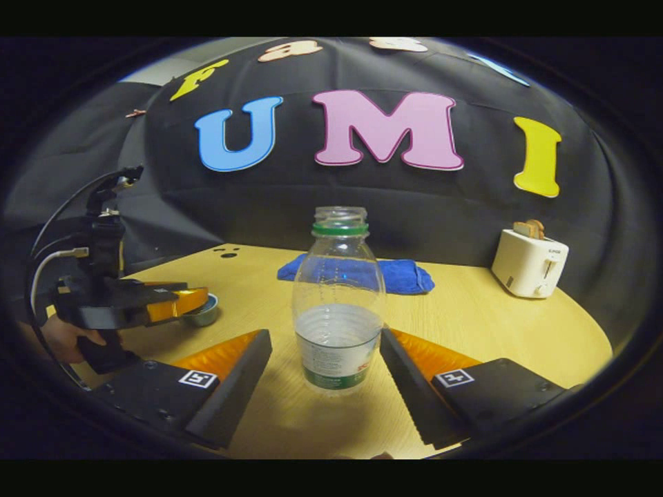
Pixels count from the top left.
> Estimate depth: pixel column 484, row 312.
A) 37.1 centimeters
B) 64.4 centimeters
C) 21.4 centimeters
A) 37.1 centimeters
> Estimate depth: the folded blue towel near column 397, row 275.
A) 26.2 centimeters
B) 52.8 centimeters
B) 52.8 centimeters
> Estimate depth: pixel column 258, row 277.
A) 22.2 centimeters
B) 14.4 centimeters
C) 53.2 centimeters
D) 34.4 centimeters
C) 53.2 centimeters
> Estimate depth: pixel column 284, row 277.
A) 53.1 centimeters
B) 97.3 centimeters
A) 53.1 centimeters
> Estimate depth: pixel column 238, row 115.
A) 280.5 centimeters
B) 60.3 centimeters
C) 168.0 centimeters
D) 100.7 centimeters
B) 60.3 centimeters
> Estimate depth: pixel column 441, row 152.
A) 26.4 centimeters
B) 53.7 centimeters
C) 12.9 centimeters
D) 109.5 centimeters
B) 53.7 centimeters
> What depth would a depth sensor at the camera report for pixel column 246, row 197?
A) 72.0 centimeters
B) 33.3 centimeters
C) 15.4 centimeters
A) 72.0 centimeters
